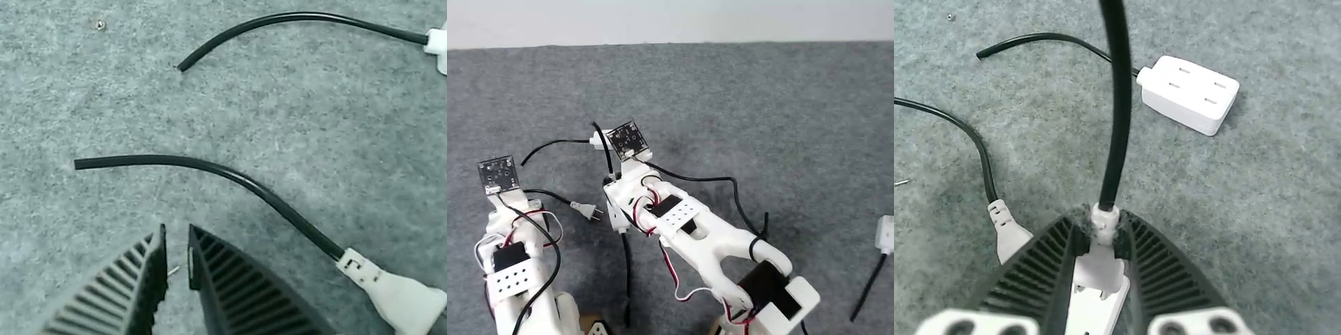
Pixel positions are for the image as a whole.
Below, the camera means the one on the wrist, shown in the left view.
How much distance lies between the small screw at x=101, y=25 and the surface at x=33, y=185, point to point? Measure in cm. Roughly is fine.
They're about 8 cm apart.
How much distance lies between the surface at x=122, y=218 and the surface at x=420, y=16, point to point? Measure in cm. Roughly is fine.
They're about 15 cm apart.
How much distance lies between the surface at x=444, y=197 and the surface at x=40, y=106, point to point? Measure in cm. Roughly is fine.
They're about 17 cm apart.
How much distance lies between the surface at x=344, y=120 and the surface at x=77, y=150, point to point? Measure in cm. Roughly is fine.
They're about 11 cm apart.
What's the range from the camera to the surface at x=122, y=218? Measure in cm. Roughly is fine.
Maybe 16 cm.
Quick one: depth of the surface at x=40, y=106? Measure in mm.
The depth is 175 mm.
